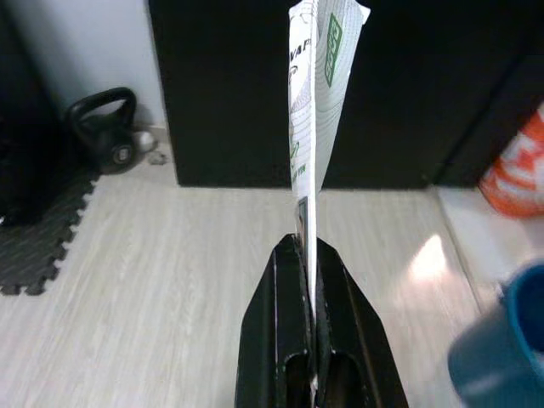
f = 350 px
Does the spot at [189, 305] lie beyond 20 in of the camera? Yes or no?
yes

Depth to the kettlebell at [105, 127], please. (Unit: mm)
947 mm

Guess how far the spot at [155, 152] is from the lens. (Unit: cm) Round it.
106 cm

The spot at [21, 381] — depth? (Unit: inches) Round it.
27 in

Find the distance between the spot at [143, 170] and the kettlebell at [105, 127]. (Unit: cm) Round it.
15 cm

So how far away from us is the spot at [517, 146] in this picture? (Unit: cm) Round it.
95 cm

